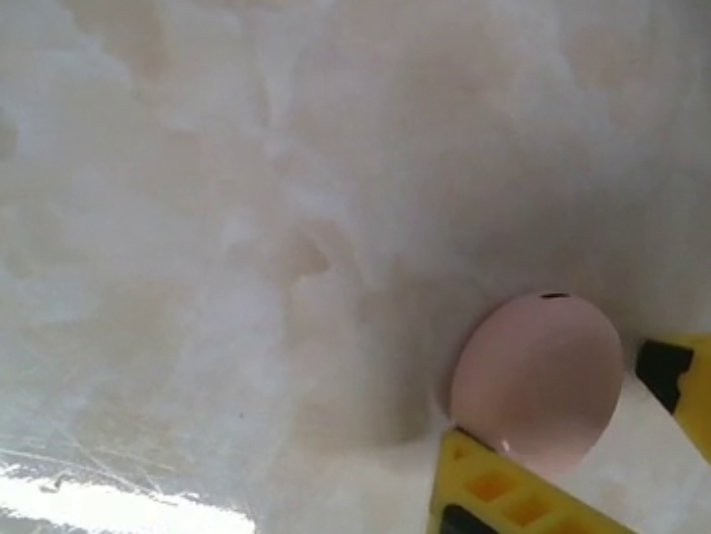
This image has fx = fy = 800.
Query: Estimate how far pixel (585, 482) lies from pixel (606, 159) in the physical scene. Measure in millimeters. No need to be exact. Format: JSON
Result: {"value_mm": 103}
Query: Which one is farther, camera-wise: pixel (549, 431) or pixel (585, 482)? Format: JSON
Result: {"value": "pixel (585, 482)"}
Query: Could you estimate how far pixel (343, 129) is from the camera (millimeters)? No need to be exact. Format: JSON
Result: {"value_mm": 167}
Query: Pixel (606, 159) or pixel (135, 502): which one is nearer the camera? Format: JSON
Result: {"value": "pixel (135, 502)"}
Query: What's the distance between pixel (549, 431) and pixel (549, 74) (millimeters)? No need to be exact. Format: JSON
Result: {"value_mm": 88}
